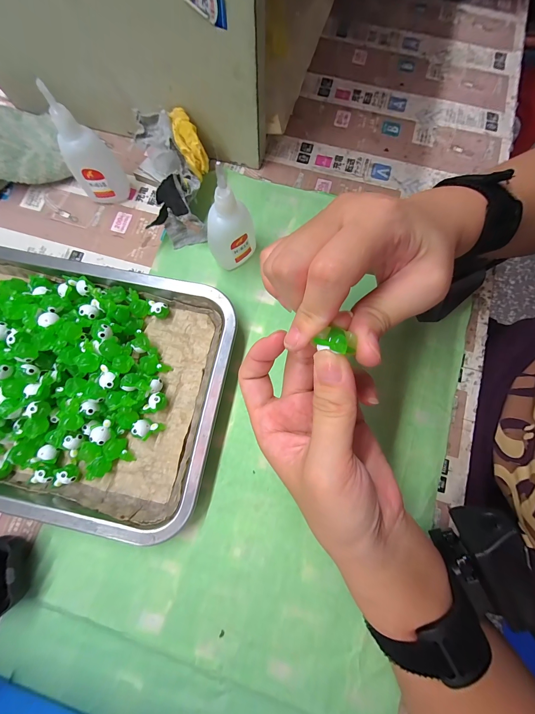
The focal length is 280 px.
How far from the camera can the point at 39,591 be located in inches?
8.34

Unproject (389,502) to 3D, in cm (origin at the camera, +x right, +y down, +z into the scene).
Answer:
(6.6, 7.8, 14.9)

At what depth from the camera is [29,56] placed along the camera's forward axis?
250 millimetres

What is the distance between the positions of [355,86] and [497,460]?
40.6 cm

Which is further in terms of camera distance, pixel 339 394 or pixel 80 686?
pixel 80 686

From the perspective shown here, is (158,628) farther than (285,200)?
No

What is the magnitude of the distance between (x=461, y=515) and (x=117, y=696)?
27.7cm

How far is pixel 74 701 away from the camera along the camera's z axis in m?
0.202

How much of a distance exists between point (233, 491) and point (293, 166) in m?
0.329

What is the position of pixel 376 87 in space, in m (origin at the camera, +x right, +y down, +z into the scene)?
(0.123, -0.303, 0.310)

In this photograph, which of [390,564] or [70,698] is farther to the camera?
[70,698]

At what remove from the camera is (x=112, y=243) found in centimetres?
27.9

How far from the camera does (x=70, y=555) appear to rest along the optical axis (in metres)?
0.219

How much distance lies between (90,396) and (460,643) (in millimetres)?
278

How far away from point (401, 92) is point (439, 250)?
30.8cm

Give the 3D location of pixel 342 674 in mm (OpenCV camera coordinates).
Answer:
(55, 236, 205)

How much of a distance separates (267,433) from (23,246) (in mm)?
316

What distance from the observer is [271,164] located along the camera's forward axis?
0.975 ft

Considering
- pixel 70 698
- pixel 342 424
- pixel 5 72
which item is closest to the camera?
pixel 342 424

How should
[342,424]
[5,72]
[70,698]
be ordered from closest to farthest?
[342,424]
[70,698]
[5,72]

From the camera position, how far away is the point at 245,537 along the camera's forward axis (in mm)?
221

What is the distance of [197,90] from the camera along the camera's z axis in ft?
0.779

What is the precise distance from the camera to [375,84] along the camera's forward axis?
31.0cm
